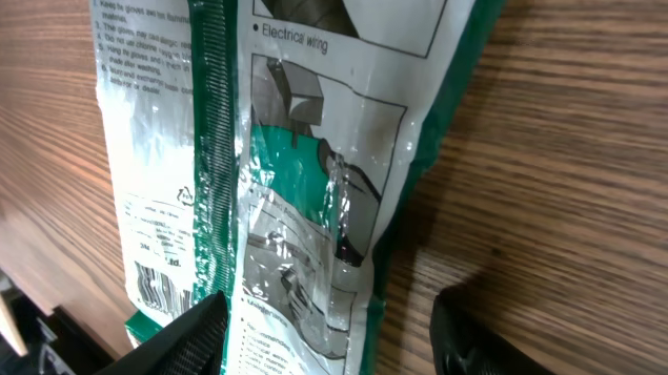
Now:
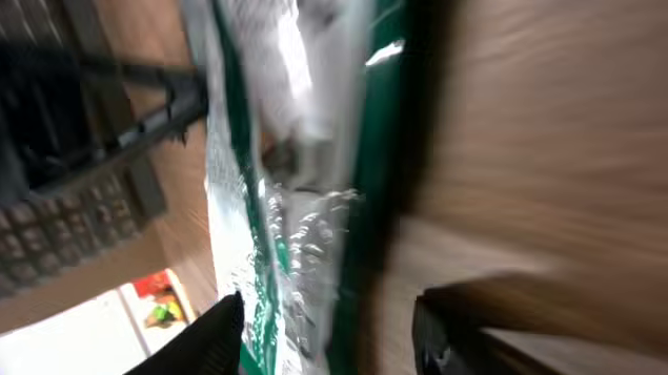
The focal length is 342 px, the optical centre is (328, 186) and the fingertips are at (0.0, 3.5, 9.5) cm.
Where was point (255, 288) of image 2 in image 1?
[194, 239]
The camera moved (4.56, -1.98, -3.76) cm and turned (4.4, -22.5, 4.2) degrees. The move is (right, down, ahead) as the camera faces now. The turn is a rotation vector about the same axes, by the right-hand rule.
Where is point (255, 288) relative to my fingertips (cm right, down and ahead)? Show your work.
Same point in image 1: (194, 239)
Lens distortion: small
With the camera's turn undone = (194, 239) rotated by (-4.4, 22.5, -4.2) degrees = (339, 266)
Shift in x = 339 - 255 = 84 px
Pixels from centre = 339 - 328 = 11 px
Depth = (focal length × move right - pixels from centre × move ahead) / shift = (342 × 4.56 - 11 × (-3.76)) / 84 = (1559.52 - (-41.36)) / 84 = 1600.88 / 84 = 19.1 cm
Right of the camera = (x - centre x) × depth / focal length = (255 - 328) × 19.1 / 342 = -4.1 cm
Down from the camera = (y - centre y) × depth / focal length = (288 - 186) × 19.1 / 342 = 5.7 cm
Offset = (right, down, depth) - fingertips = (-4.1, 5.7, 19.1) - (0.0, 3.5, 9.5) = (-4.1, 2.2, 9.6) cm
Between the fingers? no
